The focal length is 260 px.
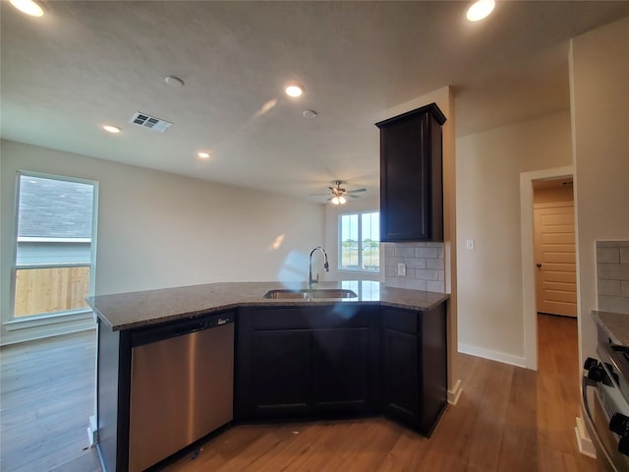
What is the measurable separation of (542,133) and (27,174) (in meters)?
6.39

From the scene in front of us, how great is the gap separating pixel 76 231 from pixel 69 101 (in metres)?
2.34

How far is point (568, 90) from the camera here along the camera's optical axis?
2.20 metres

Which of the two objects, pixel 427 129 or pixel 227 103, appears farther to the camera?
pixel 227 103

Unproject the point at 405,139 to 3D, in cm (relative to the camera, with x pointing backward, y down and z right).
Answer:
(-213, -80, 75)

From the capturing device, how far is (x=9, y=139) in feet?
10.9

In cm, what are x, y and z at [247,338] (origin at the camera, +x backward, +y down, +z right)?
(-183, 73, -48)

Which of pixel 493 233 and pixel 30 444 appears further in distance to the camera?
pixel 493 233

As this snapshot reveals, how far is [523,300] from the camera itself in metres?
2.76

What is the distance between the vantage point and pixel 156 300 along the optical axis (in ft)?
6.01

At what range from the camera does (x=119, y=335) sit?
134cm

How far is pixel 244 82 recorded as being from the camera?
6.88 feet

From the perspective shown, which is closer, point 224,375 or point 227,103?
point 224,375

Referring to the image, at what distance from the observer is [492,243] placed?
2957 millimetres

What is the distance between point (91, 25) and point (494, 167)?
12.3 ft

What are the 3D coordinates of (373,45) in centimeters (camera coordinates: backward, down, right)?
(-170, -126, 39)

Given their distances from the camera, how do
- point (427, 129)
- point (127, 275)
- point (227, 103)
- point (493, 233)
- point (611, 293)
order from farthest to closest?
point (127, 275) → point (493, 233) → point (227, 103) → point (427, 129) → point (611, 293)

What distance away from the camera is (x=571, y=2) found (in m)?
1.39

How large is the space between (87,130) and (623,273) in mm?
4920

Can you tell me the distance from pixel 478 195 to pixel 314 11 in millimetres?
2650

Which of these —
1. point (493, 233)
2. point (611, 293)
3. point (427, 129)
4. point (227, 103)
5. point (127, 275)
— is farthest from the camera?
point (127, 275)

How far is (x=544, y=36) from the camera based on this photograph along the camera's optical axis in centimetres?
162

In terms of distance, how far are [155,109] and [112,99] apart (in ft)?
1.11
